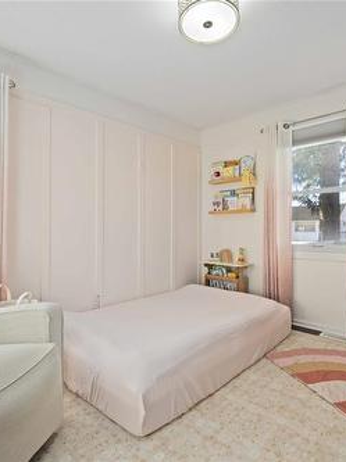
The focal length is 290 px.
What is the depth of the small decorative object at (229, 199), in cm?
370.5
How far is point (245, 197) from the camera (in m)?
3.539
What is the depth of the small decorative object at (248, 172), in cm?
352.3
